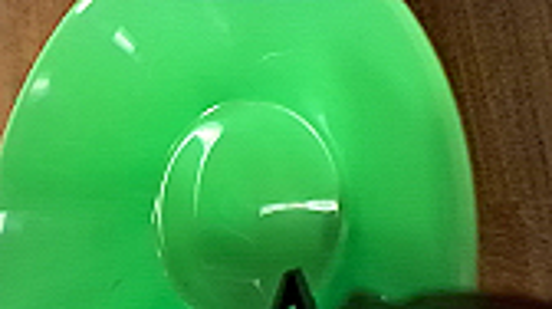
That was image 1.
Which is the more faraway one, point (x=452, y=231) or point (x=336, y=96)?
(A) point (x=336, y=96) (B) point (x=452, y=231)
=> A
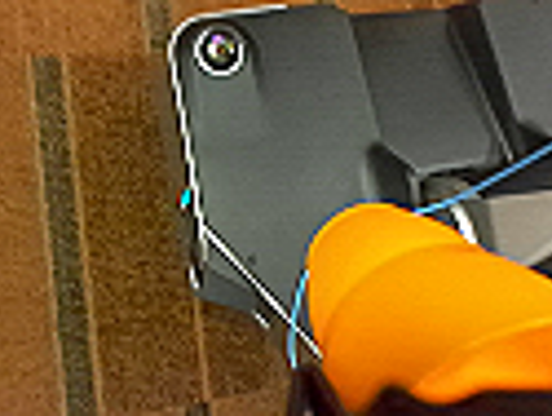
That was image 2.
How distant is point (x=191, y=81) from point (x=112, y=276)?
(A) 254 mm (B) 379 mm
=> B
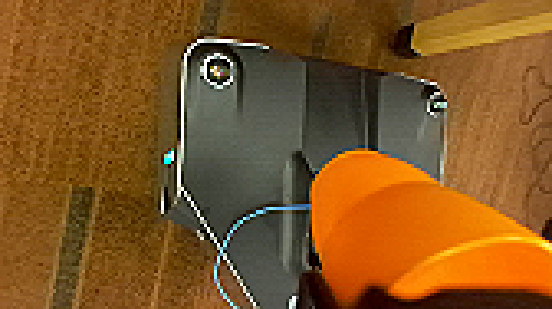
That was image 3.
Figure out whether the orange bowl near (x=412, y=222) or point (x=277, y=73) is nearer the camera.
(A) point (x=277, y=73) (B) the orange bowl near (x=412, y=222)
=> B
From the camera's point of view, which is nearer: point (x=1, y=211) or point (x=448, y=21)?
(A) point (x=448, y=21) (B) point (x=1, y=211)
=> B
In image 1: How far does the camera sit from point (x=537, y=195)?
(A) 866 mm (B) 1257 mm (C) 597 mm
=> C
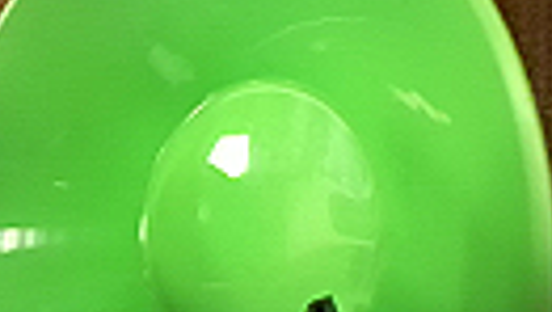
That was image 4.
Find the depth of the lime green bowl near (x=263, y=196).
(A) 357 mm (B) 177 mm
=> B
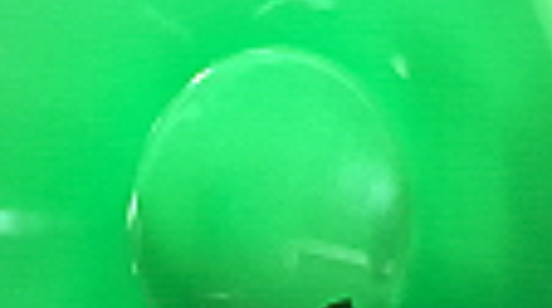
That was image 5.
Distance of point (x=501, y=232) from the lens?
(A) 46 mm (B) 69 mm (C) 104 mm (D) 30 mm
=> C
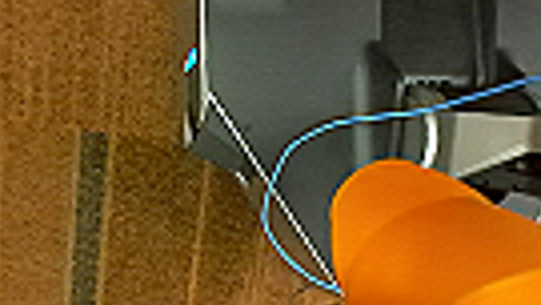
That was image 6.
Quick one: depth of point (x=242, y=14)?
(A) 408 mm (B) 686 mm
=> A
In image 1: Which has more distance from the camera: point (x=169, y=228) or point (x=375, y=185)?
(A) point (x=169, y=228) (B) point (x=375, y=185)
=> A
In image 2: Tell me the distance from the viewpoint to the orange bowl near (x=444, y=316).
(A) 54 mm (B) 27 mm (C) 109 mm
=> C
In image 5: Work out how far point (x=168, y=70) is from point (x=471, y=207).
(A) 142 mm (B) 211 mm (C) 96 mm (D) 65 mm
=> A
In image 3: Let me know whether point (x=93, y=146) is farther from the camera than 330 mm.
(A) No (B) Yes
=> B
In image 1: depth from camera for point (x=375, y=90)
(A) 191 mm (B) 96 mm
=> B
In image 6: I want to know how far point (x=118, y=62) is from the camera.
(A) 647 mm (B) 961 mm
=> A
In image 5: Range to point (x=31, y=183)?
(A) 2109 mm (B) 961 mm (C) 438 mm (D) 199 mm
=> D
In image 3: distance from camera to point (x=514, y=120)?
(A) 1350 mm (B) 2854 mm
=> A
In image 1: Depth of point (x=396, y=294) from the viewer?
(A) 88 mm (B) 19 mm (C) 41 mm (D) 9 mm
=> A
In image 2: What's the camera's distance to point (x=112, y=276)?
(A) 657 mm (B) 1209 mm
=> A
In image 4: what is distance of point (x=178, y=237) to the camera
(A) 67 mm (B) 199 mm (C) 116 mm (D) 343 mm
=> B
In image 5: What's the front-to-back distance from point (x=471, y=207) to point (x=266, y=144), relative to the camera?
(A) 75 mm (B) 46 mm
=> A
